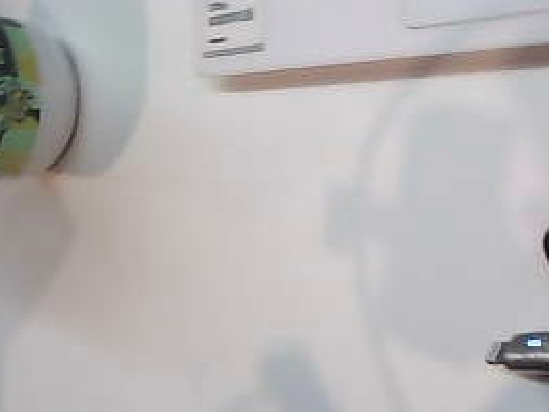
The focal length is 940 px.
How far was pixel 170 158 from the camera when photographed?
13.54 inches

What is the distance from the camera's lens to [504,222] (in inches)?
9.31

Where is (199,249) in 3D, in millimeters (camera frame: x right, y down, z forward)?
(-26, 15, 333)

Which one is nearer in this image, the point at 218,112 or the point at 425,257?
the point at 425,257

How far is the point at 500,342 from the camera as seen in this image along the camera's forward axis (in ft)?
0.78

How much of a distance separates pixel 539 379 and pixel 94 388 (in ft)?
0.70

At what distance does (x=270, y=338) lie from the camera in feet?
1.00

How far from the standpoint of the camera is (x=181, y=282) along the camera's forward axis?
342mm

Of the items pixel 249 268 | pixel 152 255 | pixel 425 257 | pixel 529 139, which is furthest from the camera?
pixel 152 255

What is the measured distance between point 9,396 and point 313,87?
24.2 centimetres

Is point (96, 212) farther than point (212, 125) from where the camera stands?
Yes

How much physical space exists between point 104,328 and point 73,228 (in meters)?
0.04

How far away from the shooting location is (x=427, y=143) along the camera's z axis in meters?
0.25

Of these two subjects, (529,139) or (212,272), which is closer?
(529,139)

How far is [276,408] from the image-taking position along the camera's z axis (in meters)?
0.30

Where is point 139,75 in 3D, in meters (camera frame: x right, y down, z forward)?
(-0.050, -0.049, 0.357)

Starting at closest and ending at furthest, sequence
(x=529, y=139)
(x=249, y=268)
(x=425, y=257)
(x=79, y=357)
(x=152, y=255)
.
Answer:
(x=529, y=139) → (x=425, y=257) → (x=249, y=268) → (x=152, y=255) → (x=79, y=357)

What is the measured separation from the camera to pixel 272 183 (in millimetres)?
303

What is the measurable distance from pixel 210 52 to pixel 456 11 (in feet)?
0.33

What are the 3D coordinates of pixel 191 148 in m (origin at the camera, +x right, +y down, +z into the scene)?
(-0.029, -0.020, 0.335)

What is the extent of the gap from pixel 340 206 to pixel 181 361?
0.10 m

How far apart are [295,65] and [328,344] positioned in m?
0.09

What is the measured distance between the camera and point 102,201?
380mm
